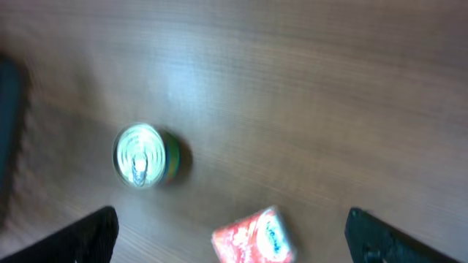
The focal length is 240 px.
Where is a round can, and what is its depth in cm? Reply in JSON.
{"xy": [145, 149], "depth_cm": 27.4}
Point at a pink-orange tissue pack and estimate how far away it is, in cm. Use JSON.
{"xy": [251, 241], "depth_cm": 23.2}
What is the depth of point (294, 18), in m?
0.254
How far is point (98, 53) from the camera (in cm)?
33.7
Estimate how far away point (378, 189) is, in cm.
22.8
